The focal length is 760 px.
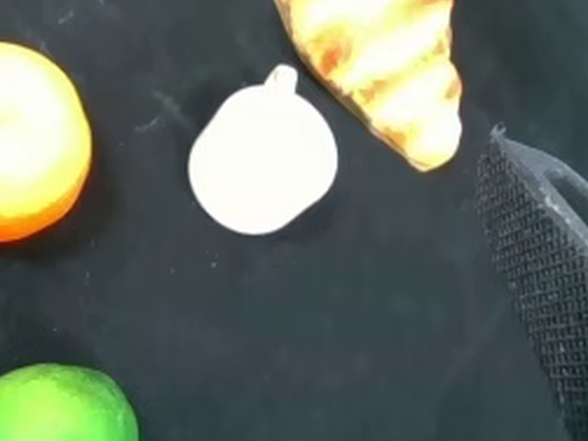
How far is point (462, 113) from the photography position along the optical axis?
1.391ft

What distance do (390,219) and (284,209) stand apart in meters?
0.074

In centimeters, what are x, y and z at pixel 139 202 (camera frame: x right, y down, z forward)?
(-6.6, -0.7, 31.7)

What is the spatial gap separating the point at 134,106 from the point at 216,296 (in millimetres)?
93

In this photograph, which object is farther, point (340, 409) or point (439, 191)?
point (439, 191)

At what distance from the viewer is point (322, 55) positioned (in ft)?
1.191

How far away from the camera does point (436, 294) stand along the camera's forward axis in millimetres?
371

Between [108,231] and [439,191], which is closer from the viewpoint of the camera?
[108,231]

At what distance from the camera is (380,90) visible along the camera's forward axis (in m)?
0.367

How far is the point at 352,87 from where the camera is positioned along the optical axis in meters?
0.367

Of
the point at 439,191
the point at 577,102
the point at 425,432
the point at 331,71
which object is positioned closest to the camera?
the point at 425,432

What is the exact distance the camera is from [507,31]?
46.1cm

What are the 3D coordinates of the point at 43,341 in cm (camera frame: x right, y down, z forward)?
(-9.5, 4.6, 27.7)

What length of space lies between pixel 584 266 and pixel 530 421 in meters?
0.284

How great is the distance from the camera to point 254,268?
1.088 feet

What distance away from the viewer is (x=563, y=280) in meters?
0.110

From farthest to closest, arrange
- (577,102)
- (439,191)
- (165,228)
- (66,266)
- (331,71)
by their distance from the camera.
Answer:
(577,102)
(439,191)
(331,71)
(165,228)
(66,266)

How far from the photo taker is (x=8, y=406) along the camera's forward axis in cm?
21.8

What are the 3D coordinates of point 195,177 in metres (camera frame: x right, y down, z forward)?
(-0.043, -0.019, 0.324)

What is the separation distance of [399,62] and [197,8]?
100mm

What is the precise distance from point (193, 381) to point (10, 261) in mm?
86

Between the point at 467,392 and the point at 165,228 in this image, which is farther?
the point at 467,392

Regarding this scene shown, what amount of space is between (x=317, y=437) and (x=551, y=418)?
4.72 inches
